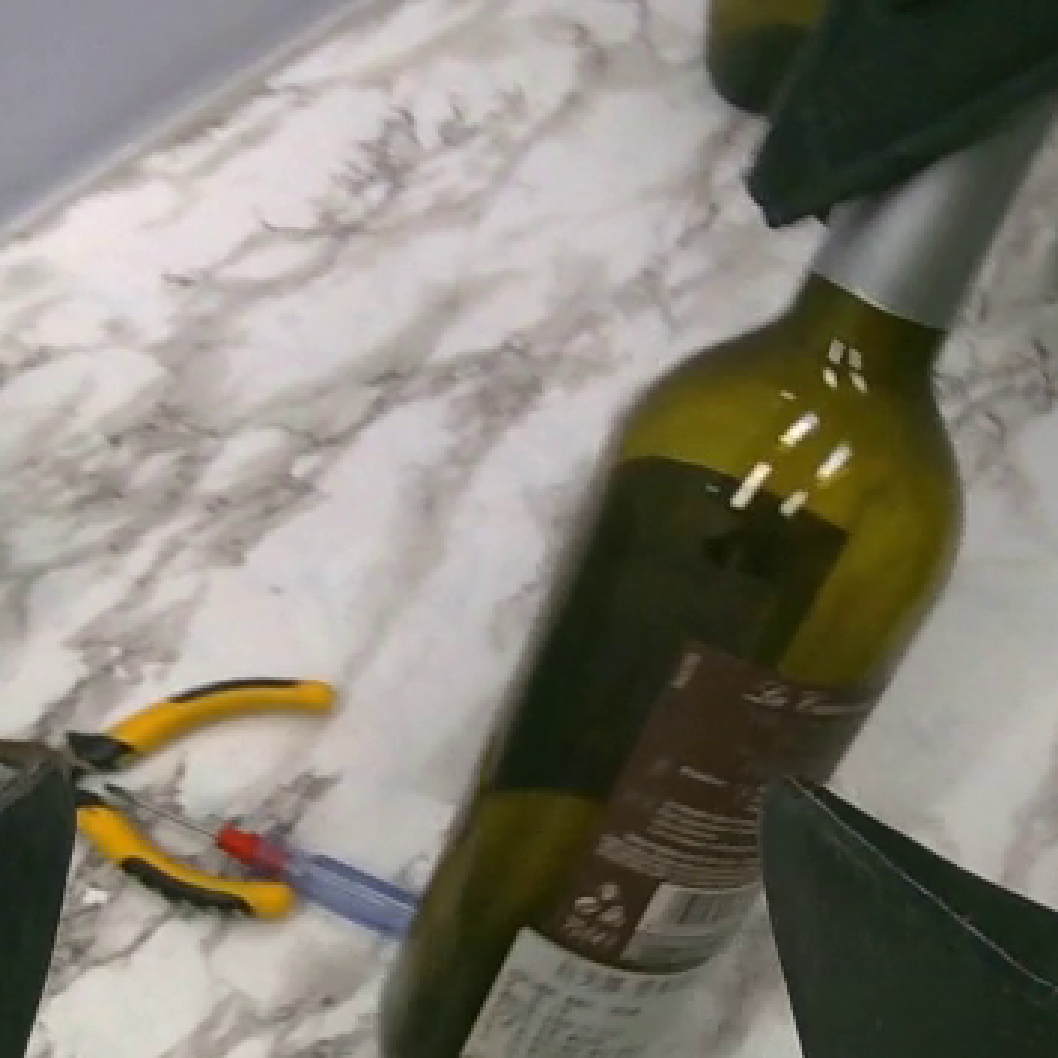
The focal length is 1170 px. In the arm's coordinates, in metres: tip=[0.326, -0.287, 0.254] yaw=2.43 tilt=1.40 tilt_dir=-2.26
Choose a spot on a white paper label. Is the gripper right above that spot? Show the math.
White paper label: at (564, 1029)
Going straight down, the gripper lands at: (491, 1034)
Gap right in the picture ≈ 0.017 m
Gap up in the picture ≈ 0.000 m
Picture right, in the arm's axes = (cos(yaw), sin(yaw)) = (cos(2.43), sin(2.43)) = (-0.757, 0.653)
Picture up, in the arm's axes = (-sin(yaw), cos(yaw)) = (-0.653, -0.757)
Move = gap right × picture right + gap up × picture up = 0.017 × (-0.757, 0.653) + 0.000 × (-0.653, -0.757) = (-0.013, 0.011) m
Target = tip + move = (0.326, -0.287) + (-0.013, 0.011) = (0.313, -0.276) m
Length of the move = √((-0.013)² + 0.011²) = 0.017 m
Lined up (within 0.02 m)? 0.017 < 0.02, so yes
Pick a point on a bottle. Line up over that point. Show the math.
Bottle: at (758, 567)
Going straight down, the gripper lands at: (491, 1034)
Gap right in the picture ≈ 0.056 m
Gap up in the picture ≈ 0.063 m
Picture right, in the arm's axes = (cos(yaw), sin(yaw)) = (cos(2.43), sin(2.43)) = (-0.757, 0.653)
Picture up, in the arm's axes = (-sin(yaw), cos(yaw)) = (-0.653, -0.757)
Move = gap right × picture right + gap up × picture up = 0.056 × (-0.757, 0.653) + 0.063 × (-0.653, -0.757) = (-0.084, -0.011) m
Target = tip + move = (0.326, -0.287) + (-0.084, -0.011) = (0.242, -0.298) m
Length of the move = √((-0.084)² + (-0.011)²) = 0.085 m
Lined up already (within 0.02 m)? 0.085 ≥ 0.02, so no
